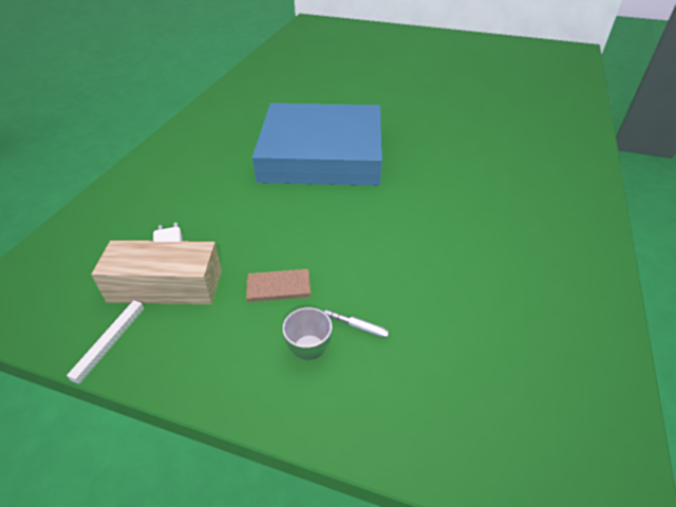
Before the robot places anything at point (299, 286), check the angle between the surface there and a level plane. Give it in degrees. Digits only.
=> 0
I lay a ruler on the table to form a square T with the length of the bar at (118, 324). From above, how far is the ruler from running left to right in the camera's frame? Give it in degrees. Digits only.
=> 21
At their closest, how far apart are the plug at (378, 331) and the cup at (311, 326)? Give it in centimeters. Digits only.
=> 2
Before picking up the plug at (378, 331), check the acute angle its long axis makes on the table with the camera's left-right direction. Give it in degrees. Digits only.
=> 24
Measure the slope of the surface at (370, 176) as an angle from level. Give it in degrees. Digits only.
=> 90
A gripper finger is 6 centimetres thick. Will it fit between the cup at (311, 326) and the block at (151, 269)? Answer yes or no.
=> yes
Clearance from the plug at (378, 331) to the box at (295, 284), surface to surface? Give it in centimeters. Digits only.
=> 3
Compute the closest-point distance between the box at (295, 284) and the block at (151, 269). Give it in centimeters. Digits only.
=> 3
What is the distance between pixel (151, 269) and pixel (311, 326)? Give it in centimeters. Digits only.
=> 18
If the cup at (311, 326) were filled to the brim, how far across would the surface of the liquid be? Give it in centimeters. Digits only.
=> 4
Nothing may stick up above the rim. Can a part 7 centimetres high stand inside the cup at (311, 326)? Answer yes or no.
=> no
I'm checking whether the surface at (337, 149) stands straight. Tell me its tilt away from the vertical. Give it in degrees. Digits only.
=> 90
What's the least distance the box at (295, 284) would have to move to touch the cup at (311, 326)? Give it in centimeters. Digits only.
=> 5
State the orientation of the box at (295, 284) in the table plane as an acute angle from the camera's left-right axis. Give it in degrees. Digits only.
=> 6
